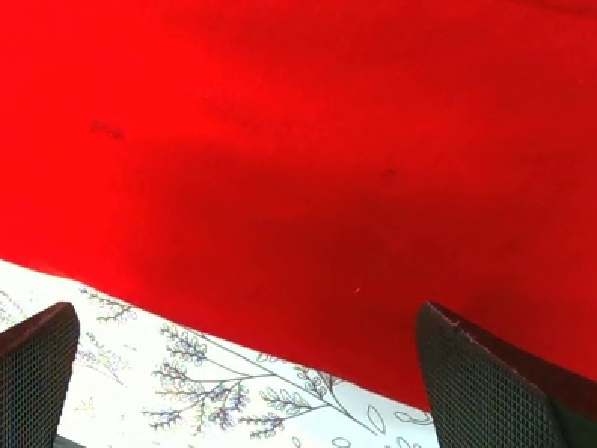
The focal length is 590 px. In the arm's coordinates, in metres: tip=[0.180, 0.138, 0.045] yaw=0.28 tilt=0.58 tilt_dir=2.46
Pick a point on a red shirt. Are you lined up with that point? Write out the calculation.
Red shirt: at (296, 142)
Spot straight below the gripper: (285, 261)
Offset right in the image ≈ 0.002 m
Offset up in the image ≈ 0.037 m
Image right, in the arm's axes = (cos(yaw), sin(yaw)) = (cos(0.28), sin(0.28)) = (0.961, 0.276)
Image up, in the arm's axes = (-sin(yaw), cos(yaw)) = (-0.276, 0.961)
Move = offset right × image right + offset up × image up = 0.002 × (0.961, 0.276) + 0.037 × (-0.276, 0.961) = (-0.008, 0.036) m
New position = tip + move = (0.180, 0.138) + (-0.008, 0.036) = (0.172, 0.174) m
Length of the move = √((-0.008)² + 0.036²) = 0.037 m
Lined up (within 0.02 m)? 0.037 ≥ 0.02, so no
